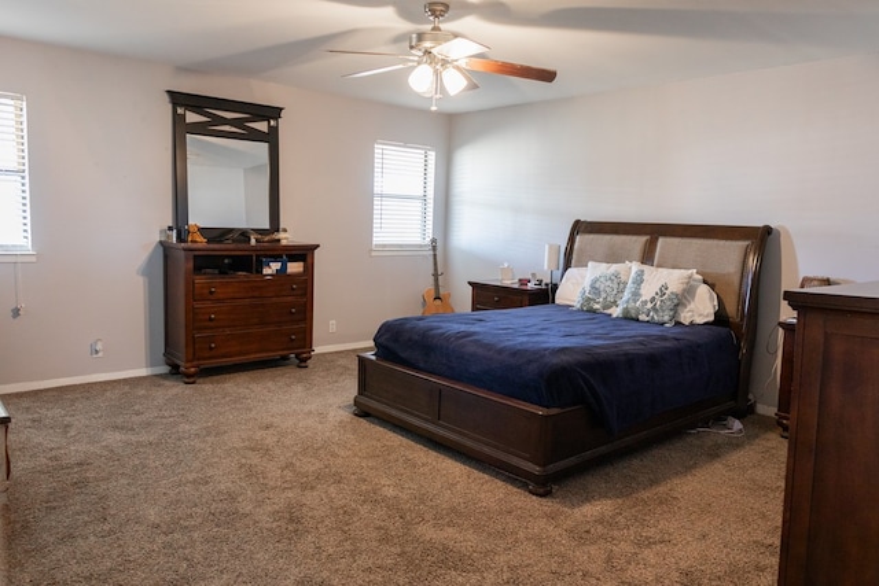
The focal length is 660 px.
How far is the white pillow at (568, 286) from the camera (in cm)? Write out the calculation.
Edge pixels: (578, 267), (563, 305)
True size ≈ 32.8 cm
Size in the image = √((578 − 563)² + (305 − 267)²) = 41 px
Depth = focal length × true size ÷ size in the image = 660 × 32.8 ÷ 41 = 528.0 cm
